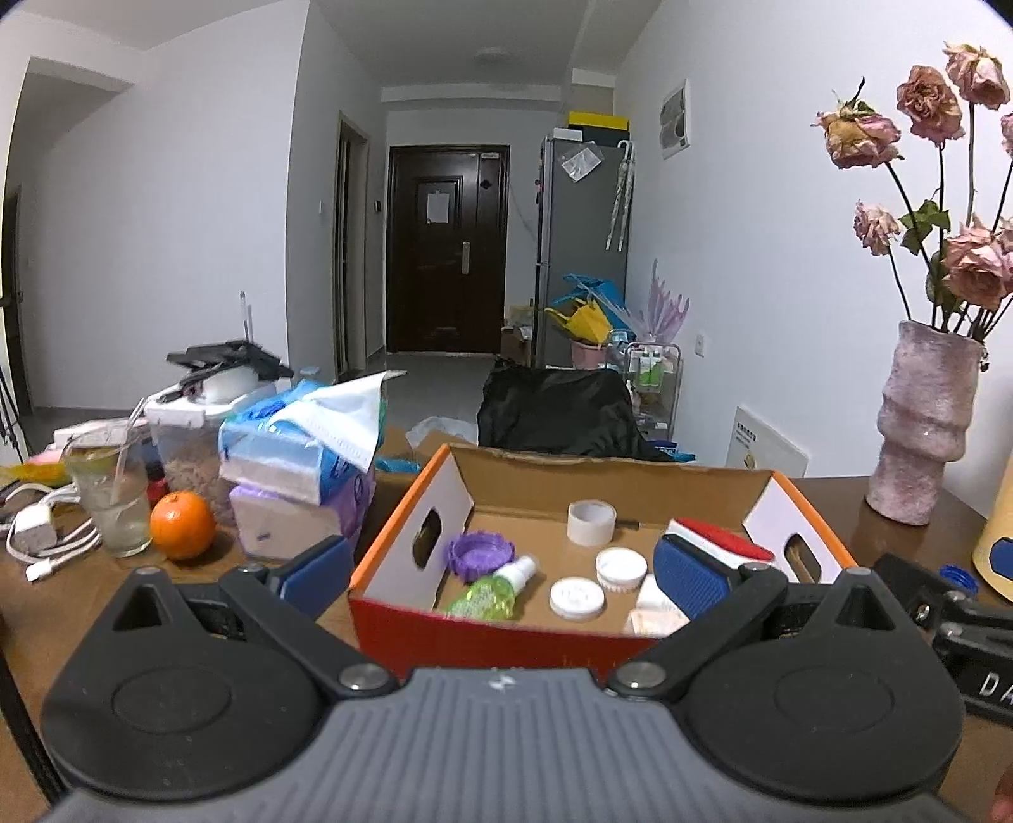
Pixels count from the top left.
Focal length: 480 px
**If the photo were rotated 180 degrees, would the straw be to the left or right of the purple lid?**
right

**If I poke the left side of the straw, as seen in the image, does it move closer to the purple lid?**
yes

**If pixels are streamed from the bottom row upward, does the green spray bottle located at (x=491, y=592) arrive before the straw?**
yes

